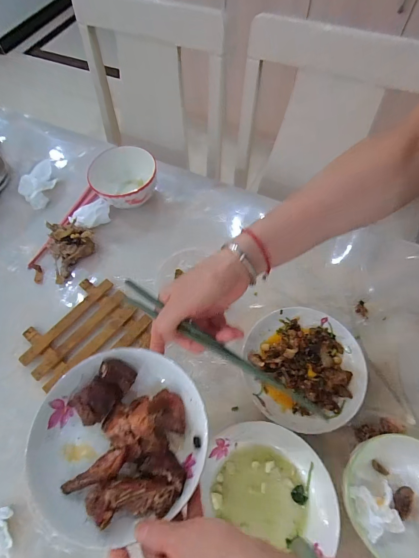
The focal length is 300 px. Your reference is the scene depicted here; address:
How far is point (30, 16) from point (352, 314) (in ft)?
8.63

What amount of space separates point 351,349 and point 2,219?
665 mm

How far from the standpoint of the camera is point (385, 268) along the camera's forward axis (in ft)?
1.63

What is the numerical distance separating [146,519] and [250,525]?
0.15 meters

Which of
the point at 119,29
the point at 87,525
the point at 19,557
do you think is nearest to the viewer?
the point at 87,525

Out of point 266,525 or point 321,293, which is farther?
point 321,293

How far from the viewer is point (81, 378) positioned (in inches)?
13.00

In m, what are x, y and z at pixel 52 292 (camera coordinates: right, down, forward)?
(-0.270, 0.022, 0.517)

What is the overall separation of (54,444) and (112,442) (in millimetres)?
57

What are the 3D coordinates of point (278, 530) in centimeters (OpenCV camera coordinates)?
(8.1, 29.4, 35.1)

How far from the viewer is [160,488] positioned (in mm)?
279

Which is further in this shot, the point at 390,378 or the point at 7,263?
the point at 7,263

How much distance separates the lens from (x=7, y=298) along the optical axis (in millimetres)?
528

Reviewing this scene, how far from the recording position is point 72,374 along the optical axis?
33.1 centimetres

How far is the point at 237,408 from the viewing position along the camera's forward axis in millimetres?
420

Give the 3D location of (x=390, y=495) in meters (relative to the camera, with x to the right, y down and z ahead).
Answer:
(0.209, 0.250, 0.347)

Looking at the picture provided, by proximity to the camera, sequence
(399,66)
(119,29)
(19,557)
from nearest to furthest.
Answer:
(19,557) → (399,66) → (119,29)

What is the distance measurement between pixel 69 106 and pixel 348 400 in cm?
197.8

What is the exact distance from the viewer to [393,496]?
34.8 cm

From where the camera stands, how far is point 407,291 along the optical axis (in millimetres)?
482

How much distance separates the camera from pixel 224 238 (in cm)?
56.1

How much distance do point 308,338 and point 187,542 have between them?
11.65 inches
